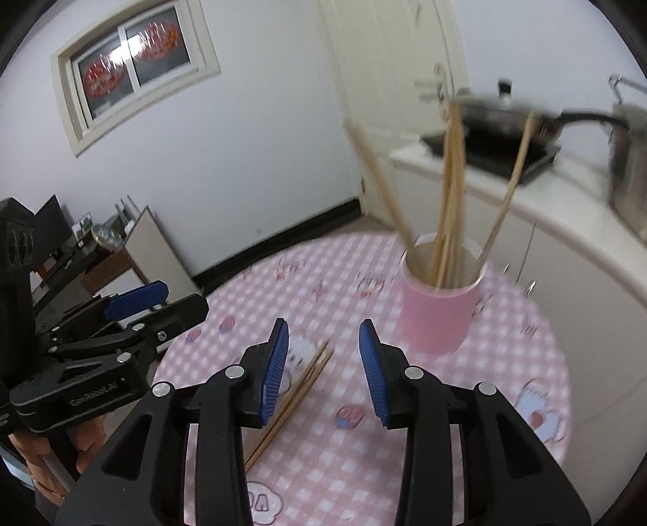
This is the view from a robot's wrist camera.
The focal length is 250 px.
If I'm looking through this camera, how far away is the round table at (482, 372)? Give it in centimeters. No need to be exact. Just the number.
21
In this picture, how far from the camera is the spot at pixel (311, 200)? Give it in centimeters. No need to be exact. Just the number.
173
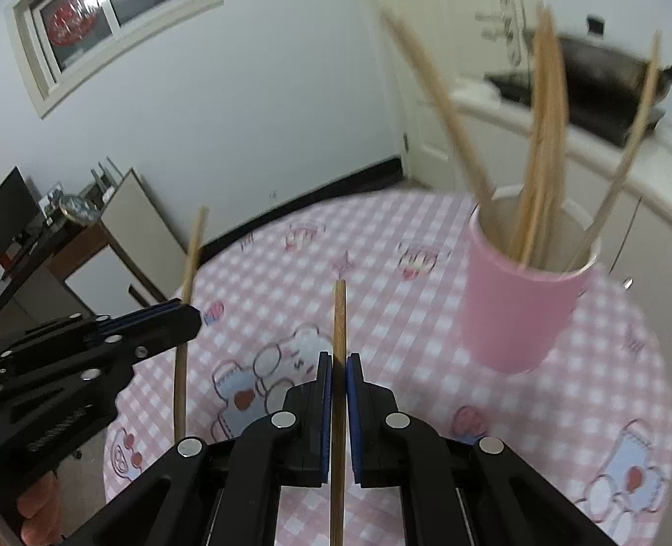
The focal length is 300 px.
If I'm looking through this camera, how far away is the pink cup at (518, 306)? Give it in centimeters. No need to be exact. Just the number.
14
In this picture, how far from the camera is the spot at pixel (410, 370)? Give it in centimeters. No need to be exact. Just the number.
22
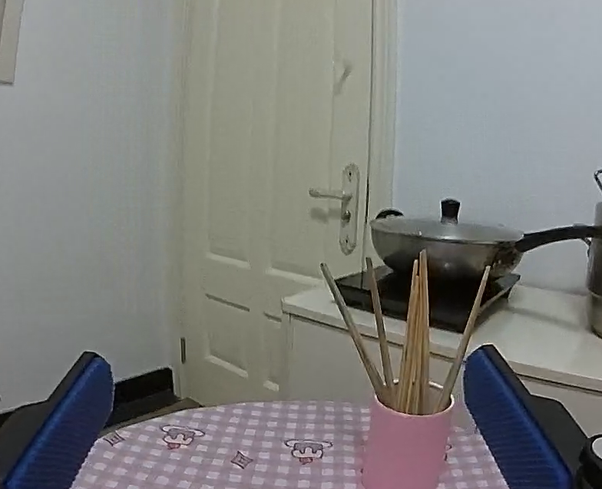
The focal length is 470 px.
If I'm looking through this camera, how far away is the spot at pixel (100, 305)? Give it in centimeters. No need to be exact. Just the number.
171
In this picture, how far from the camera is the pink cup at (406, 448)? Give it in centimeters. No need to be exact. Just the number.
40
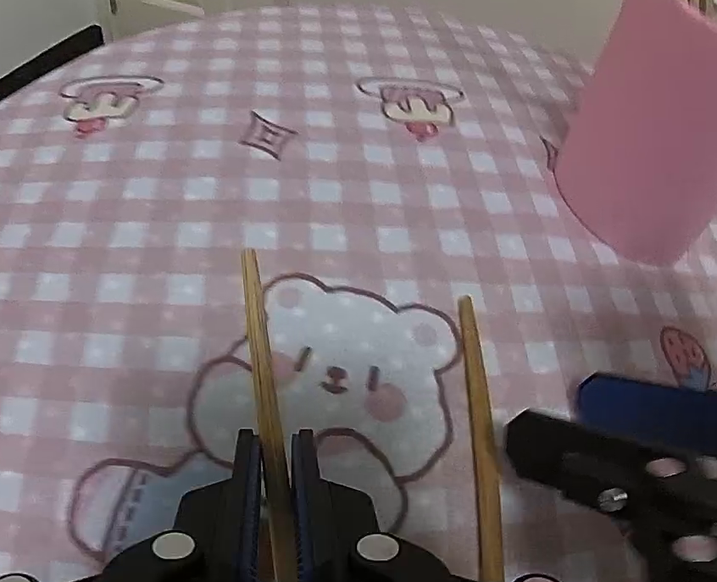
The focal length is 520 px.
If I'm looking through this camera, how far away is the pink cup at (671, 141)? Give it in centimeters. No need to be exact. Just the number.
16
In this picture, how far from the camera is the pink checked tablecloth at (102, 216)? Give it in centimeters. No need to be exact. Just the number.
18
